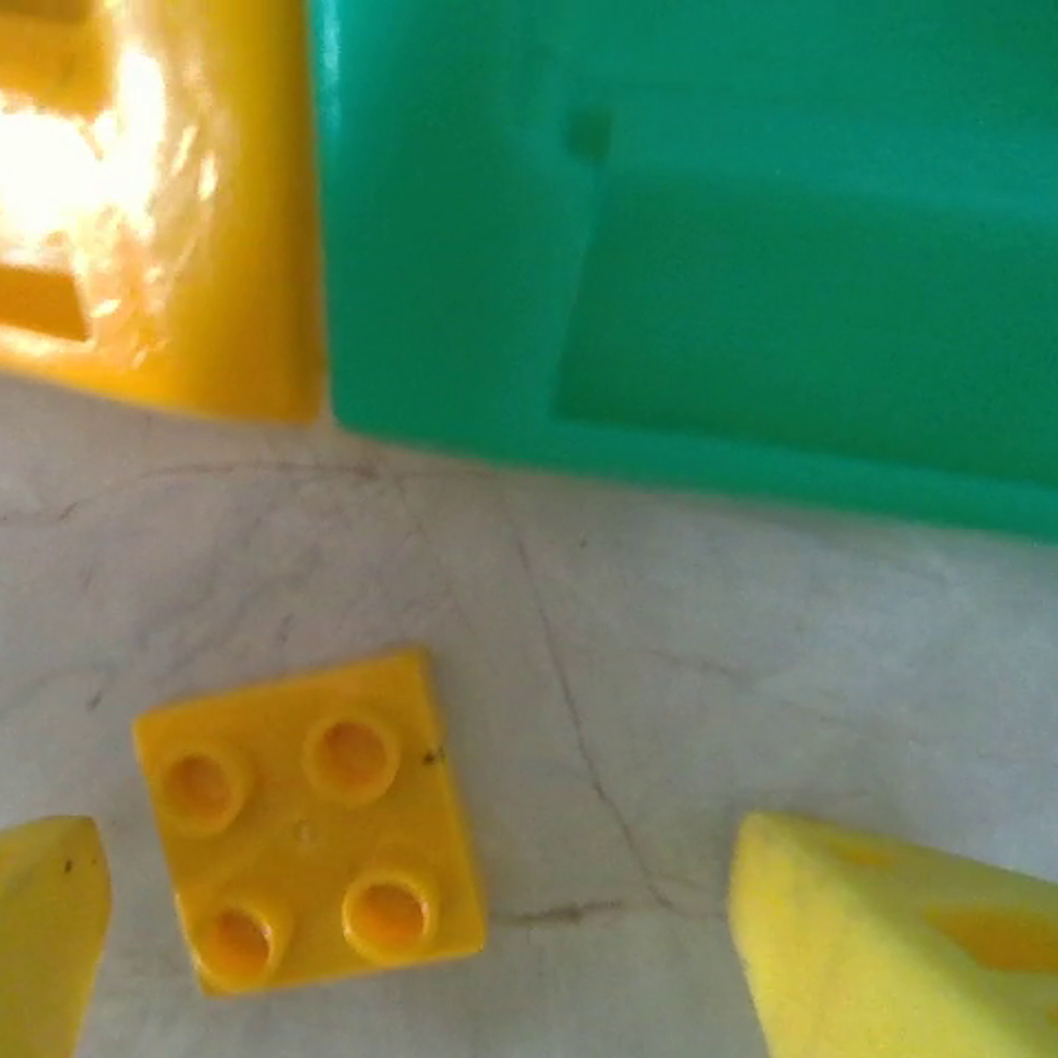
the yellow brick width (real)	0.031m
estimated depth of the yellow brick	0.088m
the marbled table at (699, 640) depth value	0.093m
